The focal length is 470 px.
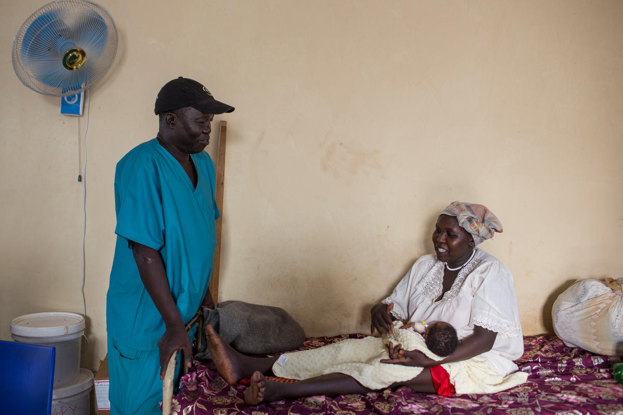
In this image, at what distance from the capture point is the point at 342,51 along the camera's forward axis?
3.28 m

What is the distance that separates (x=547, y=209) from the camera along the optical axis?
3.55 metres

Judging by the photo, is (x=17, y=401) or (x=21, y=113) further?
(x=21, y=113)

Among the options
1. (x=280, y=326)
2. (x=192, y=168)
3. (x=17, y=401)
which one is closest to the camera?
(x=17, y=401)

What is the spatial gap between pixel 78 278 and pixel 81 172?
70 cm

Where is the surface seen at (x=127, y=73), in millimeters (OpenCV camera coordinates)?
(-1205, -881, 3096)

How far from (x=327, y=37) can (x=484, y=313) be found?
206 cm

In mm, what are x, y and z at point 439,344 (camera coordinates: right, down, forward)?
(645, 687, 2367)

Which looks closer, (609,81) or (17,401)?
(17,401)

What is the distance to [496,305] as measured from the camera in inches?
100

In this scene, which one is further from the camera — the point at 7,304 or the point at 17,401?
the point at 7,304

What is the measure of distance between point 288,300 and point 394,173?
1.17 metres

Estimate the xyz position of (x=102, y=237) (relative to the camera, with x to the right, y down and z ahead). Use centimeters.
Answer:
(-139, 20, 313)

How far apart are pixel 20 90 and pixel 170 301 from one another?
6.55 feet

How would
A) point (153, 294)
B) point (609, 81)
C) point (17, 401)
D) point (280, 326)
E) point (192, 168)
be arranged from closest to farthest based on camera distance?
point (17, 401), point (153, 294), point (192, 168), point (280, 326), point (609, 81)

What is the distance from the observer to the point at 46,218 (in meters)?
3.10

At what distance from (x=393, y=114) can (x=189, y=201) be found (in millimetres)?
1732

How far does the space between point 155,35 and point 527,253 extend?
3.05 m

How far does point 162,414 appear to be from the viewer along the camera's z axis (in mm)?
2150

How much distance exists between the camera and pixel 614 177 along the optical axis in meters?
3.64

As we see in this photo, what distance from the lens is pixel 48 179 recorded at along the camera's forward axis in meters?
3.09

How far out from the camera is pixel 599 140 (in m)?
3.61

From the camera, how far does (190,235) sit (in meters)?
2.21
